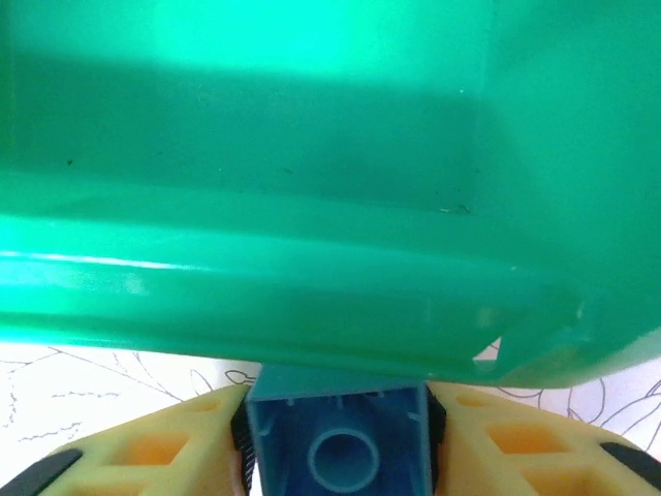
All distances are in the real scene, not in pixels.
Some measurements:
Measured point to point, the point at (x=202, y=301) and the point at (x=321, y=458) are four centimetres apart.
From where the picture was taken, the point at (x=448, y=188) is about nine centimetres away.
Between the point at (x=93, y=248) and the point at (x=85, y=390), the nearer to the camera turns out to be the point at (x=93, y=248).
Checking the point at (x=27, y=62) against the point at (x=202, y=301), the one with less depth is the point at (x=202, y=301).
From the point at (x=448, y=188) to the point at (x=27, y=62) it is ten centimetres.
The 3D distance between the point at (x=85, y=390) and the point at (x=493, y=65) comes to twelve centimetres.
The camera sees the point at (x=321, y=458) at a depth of seven centimetres.
